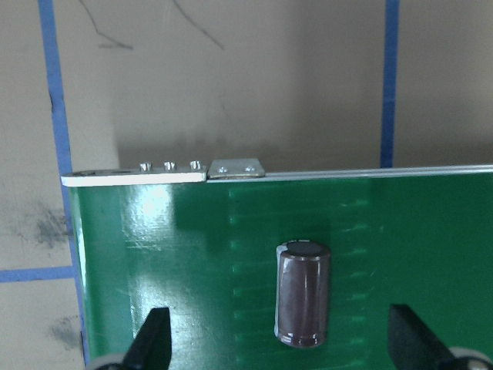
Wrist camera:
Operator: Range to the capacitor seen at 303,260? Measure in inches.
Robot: 7.8 in
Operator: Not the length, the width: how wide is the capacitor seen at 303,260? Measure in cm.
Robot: 3.0 cm
